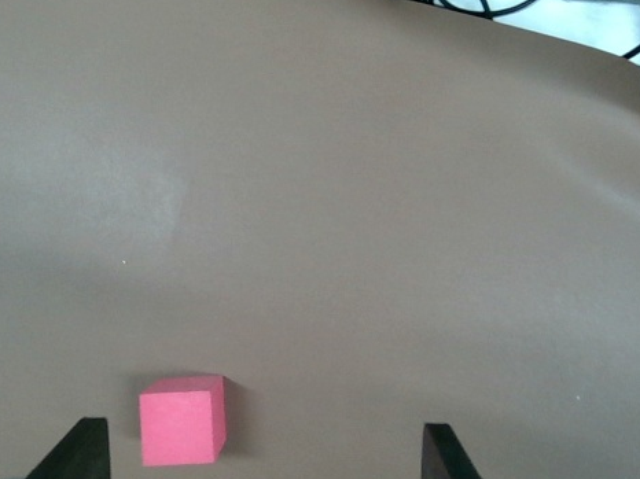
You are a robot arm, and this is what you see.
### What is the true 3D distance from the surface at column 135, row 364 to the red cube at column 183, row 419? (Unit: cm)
That's roughly 9.2 cm.

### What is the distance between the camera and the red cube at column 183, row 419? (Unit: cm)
Looks like 42.3 cm.

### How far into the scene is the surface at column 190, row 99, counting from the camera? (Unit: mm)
Approximately 498 mm.

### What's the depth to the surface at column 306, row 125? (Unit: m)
Maybe 0.496 m.

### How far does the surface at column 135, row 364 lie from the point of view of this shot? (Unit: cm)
Depth: 48.5 cm.

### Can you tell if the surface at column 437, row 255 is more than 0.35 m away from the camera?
Yes

